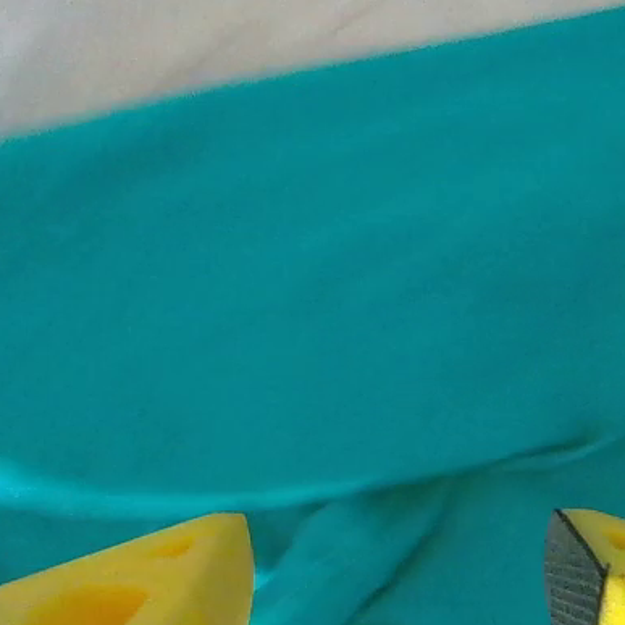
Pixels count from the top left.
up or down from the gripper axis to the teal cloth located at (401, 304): down
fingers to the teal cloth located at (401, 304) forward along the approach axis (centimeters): 13.5
